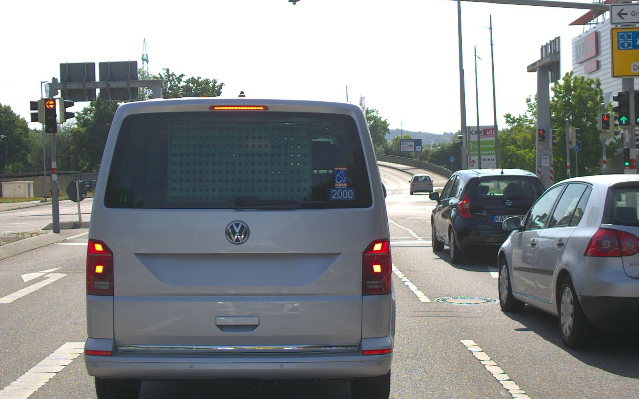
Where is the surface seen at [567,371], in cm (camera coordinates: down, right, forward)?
(133, 190, 867)

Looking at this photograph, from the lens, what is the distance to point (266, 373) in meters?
6.38

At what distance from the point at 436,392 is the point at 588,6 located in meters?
21.0

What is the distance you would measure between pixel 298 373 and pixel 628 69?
874 inches

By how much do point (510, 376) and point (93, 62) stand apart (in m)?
47.0

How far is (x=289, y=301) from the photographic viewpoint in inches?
253

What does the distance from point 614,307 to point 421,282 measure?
6564 mm

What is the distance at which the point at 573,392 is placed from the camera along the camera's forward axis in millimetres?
7947

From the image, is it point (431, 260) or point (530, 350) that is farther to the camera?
point (431, 260)

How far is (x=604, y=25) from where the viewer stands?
2699 cm

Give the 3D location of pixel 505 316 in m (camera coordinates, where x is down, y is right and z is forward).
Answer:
(1.26, 1.97, 11.94)

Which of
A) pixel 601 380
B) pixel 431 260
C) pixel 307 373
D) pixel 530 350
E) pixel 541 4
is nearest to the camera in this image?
pixel 307 373

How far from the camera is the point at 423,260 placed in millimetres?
19032

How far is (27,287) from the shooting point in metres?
15.0

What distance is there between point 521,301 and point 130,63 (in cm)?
4342

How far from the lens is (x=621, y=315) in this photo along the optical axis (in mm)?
9012

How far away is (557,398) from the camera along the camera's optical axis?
7.74m

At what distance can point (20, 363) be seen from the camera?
9.05 m

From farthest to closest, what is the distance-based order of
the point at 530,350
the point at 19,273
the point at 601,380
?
the point at 19,273, the point at 530,350, the point at 601,380

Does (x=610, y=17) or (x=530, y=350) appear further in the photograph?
(x=610, y=17)

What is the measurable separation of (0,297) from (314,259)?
8.07 metres

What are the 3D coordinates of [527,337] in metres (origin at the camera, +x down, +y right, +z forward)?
(1.29, 1.91, 10.39)
